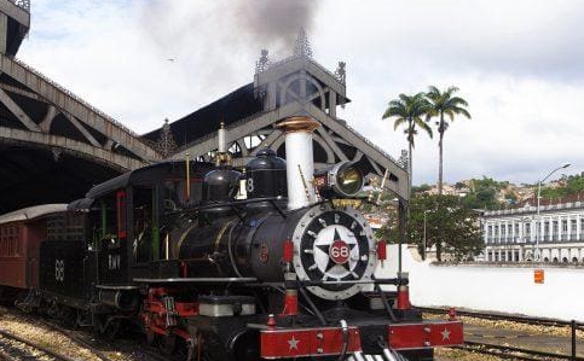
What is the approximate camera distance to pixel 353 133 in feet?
100.0

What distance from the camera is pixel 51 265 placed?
16.1 metres

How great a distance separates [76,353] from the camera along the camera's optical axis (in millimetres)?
12246

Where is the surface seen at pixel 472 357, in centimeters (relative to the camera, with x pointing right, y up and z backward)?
(304, -301, -1261)

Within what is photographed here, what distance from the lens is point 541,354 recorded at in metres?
12.3

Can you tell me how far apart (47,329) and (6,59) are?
9882 millimetres

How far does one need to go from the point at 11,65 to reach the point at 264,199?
53.1ft

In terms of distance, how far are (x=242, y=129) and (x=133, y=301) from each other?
53.8 ft

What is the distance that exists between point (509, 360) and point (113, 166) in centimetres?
1595

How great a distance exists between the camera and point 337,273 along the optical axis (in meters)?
8.47

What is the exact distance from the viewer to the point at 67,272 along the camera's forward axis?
581 inches

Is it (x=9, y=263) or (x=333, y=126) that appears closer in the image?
(x=9, y=263)

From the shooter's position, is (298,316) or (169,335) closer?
(298,316)

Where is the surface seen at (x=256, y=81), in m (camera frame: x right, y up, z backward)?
(-0.83, 2.32, -17.23)

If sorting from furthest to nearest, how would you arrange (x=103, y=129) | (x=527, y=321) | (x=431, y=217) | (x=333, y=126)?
(x=431, y=217)
(x=333, y=126)
(x=103, y=129)
(x=527, y=321)

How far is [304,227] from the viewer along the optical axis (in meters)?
8.14

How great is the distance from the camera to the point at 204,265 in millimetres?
9679

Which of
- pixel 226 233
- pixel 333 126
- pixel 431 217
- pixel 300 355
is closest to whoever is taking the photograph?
pixel 300 355

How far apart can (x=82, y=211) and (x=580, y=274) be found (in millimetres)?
13863

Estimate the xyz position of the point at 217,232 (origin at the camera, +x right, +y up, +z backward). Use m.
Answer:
(-0.99, -0.69, -9.65)

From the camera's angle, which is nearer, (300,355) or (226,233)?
(300,355)

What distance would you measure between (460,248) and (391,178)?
18.4 m

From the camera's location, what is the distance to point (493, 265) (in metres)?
25.5
